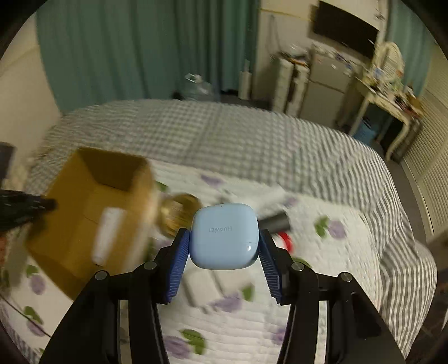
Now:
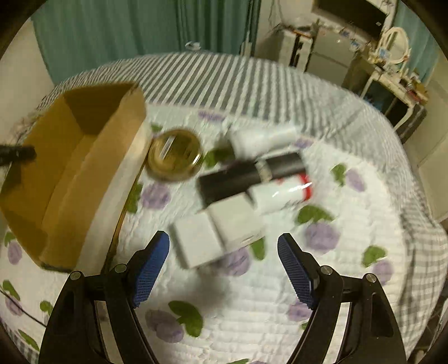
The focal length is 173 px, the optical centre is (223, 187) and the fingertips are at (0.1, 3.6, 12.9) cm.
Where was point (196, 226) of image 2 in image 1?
[201, 278]
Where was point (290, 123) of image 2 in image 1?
[280, 181]
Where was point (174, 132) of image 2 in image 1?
[180, 197]
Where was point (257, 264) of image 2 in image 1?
[247, 304]
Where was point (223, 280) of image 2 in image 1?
[222, 315]
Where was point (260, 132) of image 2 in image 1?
[252, 194]
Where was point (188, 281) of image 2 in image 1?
[195, 315]
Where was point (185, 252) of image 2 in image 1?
[193, 295]
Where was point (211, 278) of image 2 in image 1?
[212, 314]
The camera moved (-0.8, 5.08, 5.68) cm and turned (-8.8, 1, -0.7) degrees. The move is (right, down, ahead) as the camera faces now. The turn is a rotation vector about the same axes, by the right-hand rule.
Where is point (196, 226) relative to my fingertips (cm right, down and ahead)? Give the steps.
Same point in image 1: (201, 278)
Lens distortion: too large to triangulate
Depth by eye ≈ 17.6 cm
Right of the camera ≈ -2.9 cm
Down from the camera ≈ 4.1 cm
From the fingertips = (right, down, depth) - fingertips = (-2.9, 4.1, 17.6) - (0.1, 3.6, 12.9) = (-3.0, 0.5, 4.7) cm
Between the fingers? no
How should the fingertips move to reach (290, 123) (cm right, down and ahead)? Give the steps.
Same point in image 1: (280, 181)
Lens distortion: too large to triangulate
Depth by eye ≈ 22.9 cm
Right of the camera ≈ 9.8 cm
Down from the camera ≈ -9.4 cm
From the fingertips = (right, down, depth) - fingertips = (9.8, -9.4, 22.9) - (0.1, 3.6, 12.9) = (9.7, -13.0, 10.0) cm
Between the fingers? no
